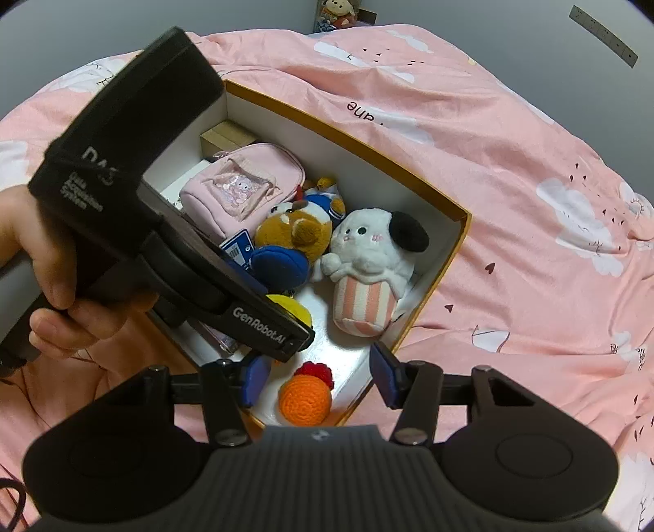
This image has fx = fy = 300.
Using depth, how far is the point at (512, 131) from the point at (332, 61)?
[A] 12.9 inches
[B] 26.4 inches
[A] 12.9 inches
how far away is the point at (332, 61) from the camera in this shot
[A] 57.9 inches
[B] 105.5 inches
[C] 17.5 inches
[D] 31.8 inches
[C] 17.5 inches
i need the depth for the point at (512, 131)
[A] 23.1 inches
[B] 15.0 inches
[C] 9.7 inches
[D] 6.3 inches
[B] 15.0 inches
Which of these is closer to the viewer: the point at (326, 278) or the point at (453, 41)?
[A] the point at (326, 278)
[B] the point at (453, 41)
[A] the point at (326, 278)
